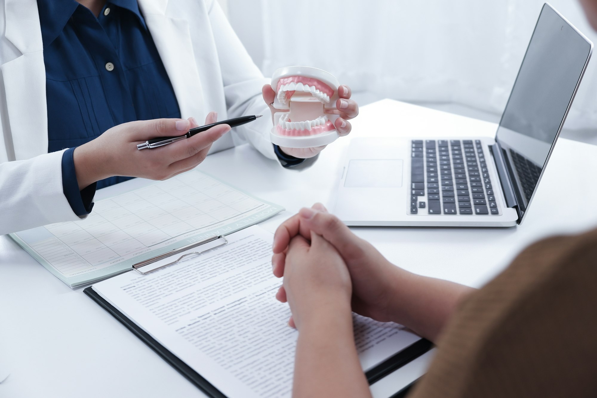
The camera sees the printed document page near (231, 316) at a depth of 64 cm.
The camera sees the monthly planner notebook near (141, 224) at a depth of 80 cm.
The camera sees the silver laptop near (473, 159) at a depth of 89 cm.
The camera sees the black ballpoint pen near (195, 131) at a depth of 77 cm.
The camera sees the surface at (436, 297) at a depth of 62 cm.
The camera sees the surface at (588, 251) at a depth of 42 cm.
